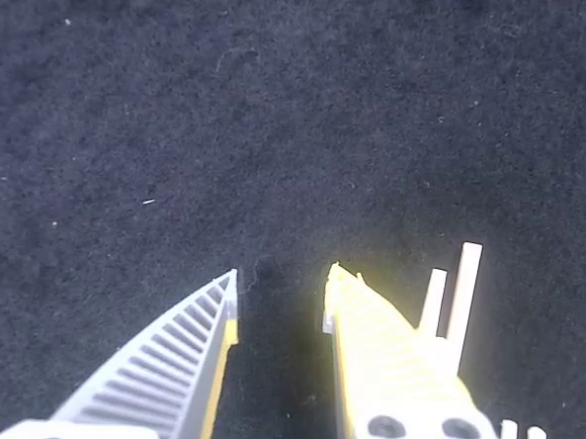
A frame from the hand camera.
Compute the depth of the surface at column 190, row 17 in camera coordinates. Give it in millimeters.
About 130 millimeters
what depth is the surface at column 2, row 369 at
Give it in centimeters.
About 12.6 centimeters
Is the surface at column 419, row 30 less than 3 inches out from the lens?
No
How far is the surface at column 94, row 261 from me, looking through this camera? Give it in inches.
About 5.1 inches
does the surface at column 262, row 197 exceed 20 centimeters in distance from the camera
No
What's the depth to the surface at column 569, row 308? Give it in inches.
About 6.2 inches
